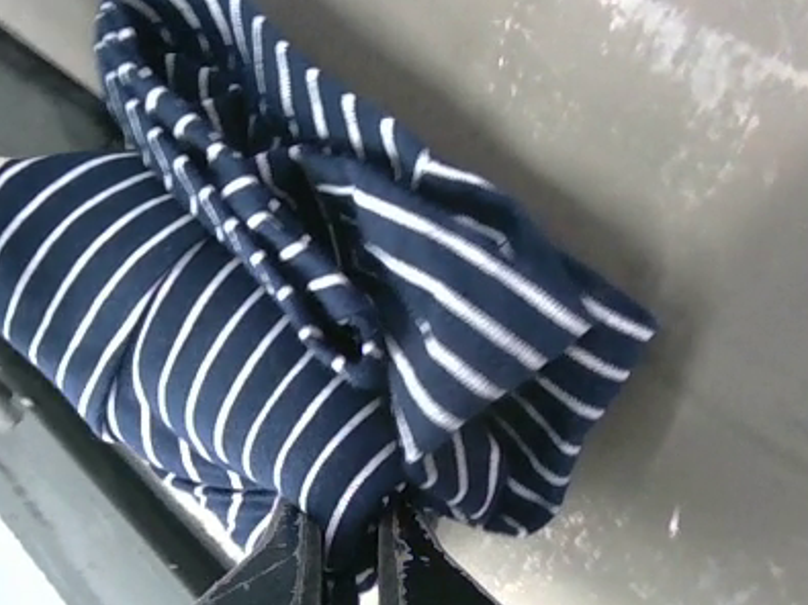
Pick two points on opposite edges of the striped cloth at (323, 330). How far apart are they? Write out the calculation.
True size ≈ 9.4 cm
Edge pixels: (101, 153), (553, 515)
Size in the image = sqrt((553 - 101)^2 + (515 - 153)^2) = 579 px
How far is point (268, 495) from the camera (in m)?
0.135
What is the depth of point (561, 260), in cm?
10.4
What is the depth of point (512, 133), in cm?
11.1
